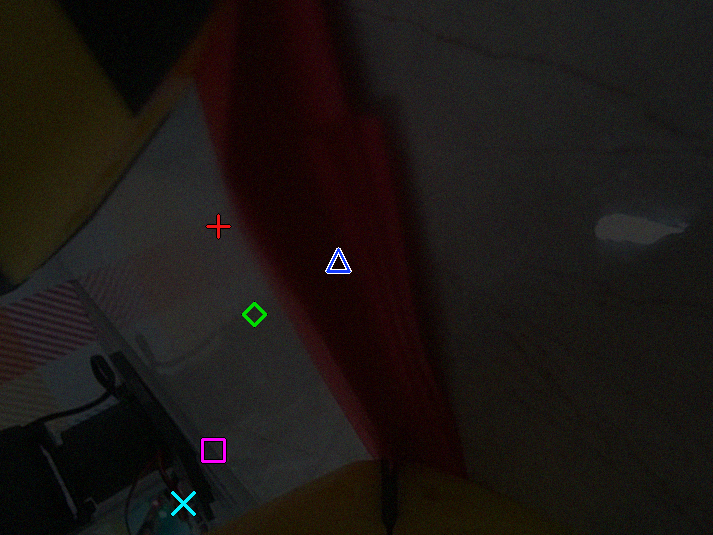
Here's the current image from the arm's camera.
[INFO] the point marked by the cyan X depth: 45 cm
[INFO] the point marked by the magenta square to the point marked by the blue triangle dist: 25 cm
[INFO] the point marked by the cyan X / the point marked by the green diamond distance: 38 cm
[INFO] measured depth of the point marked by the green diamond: 13 cm
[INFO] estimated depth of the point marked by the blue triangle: 8 cm
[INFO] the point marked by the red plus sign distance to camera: 13 cm
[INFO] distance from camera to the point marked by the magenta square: 30 cm
